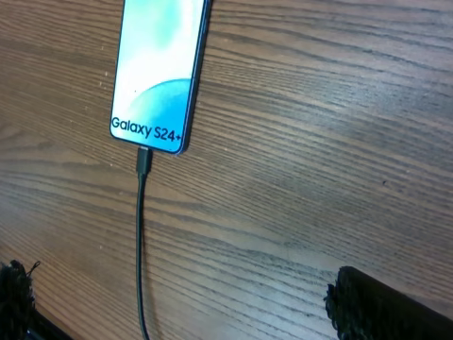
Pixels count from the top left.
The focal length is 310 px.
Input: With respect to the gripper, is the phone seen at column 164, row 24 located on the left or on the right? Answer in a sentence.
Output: From the hand's current position, the phone seen at column 164, row 24 is to the left.
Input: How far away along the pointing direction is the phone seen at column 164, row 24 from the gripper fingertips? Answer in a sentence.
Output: The phone seen at column 164, row 24 lies ahead of the gripper tips, along the gripper axis, by 18.0 centimetres.
